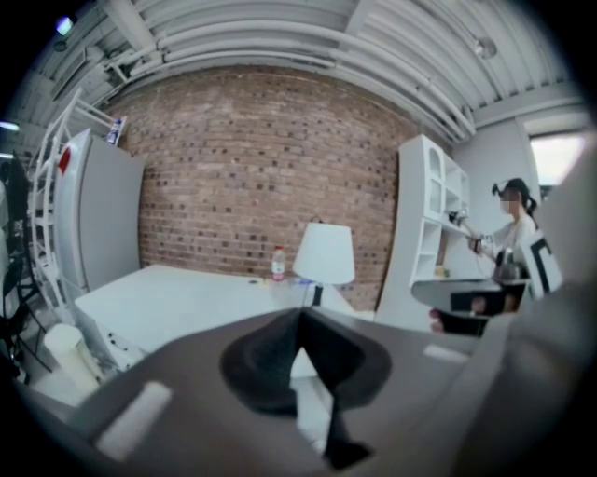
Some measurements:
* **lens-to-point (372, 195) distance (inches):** 40.0
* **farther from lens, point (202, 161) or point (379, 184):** point (379, 184)
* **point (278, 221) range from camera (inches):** 36.4
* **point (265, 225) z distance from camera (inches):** 36.0
